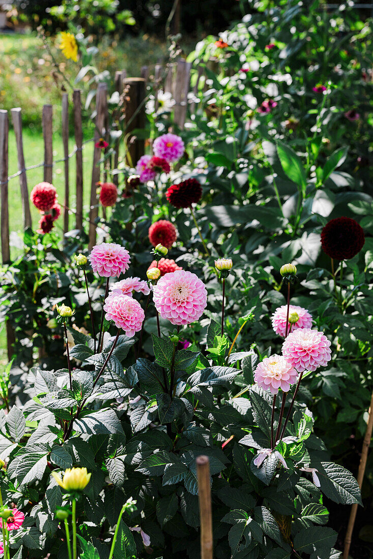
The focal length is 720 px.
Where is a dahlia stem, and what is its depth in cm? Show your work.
Location: (90, 311)
Endpoints: (84, 270), (95, 351)
Size in pixels = √((95 - 84)² + (351 - 270)²) = 82 px
True size ≈ 16.0 cm
Depth = focal length · true size / size in pixels = 720 · 16.0 / 82 = 140.5 cm
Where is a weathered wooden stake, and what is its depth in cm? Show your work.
Location: (96, 159)
Endpoints: (90, 249), (102, 83)
Size in pixels = √((102 - 90)² + (249 - 83)²) = 166 px
True size ≈ 50.1 cm
Depth = focal length · true size / size in pixels = 720 · 50.1 / 166 = 217.3 cm
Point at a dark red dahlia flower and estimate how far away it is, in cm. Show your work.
Location: (342, 238)
Endpoints: (322, 249), (361, 227)
Size in pixels = √((361 - 322)² + (249 - 227)²) = 45 px
True size ≈ 8.9 cm
Depth = focal length · true size / size in pixels = 720 · 8.9 / 45 = 142.4 cm
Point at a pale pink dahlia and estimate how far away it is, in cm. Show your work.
Location: (180, 297)
Endpoints: (160, 279), (200, 316)
Size in pixels = √((200 - 160)² + (316 - 279)²) = 54 px
True size ≈ 9.2 cm
Depth = focal length · true size / size in pixels = 720 · 9.2 / 54 = 122.7 cm
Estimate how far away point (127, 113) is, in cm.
236.2
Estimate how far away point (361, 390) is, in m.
1.65
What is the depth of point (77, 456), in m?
1.23
